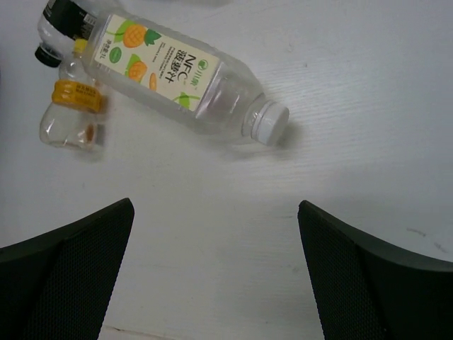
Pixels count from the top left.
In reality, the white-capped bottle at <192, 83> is 0.074 meters wide.
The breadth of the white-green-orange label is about 0.050 meters.
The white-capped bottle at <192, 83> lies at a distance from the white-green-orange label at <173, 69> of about 0.025 meters.
